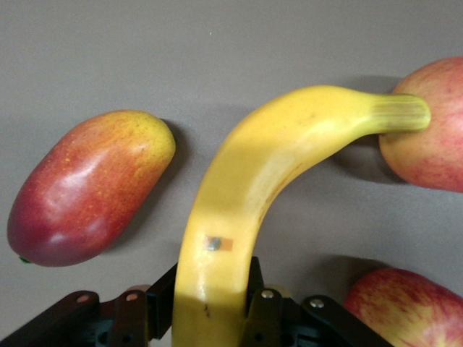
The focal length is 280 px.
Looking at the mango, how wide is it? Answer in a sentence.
Side to side, the width of the mango is about 0.060 m.
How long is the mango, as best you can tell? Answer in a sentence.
Measured end to end, the mango is approximately 0.112 m.
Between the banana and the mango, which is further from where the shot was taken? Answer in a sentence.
When the mango and the banana are compared by camera distance, the farther is the mango.
